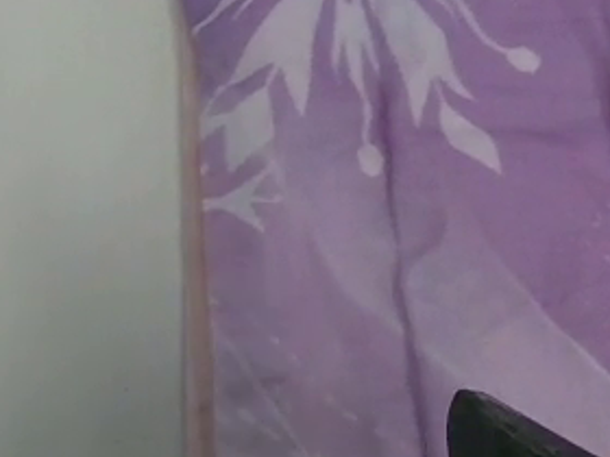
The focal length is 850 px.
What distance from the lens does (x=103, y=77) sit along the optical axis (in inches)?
7.67

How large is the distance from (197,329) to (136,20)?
0.078m

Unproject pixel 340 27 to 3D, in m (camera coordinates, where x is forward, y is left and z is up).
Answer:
(0.207, -0.008, 0.047)

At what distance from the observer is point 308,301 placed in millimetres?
179

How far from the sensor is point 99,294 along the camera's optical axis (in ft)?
0.571

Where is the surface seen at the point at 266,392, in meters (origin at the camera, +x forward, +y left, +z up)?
(0.170, 0.008, -0.033)

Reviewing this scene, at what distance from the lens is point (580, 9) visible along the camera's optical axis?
0.222 meters

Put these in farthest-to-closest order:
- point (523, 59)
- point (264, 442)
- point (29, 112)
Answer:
point (523, 59), point (29, 112), point (264, 442)

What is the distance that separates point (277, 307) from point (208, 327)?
15mm

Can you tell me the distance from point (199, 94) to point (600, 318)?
0.100m

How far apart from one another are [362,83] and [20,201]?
0.268ft

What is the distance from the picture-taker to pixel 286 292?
0.179m

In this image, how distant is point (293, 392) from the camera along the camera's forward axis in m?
0.171

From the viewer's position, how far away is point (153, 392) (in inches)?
6.60

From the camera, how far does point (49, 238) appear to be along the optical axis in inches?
6.98

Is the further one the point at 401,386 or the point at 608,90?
the point at 608,90

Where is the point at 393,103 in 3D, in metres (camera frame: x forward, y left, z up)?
(0.201, -0.019, 0.028)

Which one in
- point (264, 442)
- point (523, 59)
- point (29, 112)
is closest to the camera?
point (264, 442)

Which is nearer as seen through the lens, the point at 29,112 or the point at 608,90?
the point at 29,112

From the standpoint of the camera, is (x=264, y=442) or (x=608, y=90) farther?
(x=608, y=90)

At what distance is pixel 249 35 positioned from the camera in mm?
202

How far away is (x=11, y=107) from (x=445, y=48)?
0.102 metres

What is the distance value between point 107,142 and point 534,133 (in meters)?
0.097
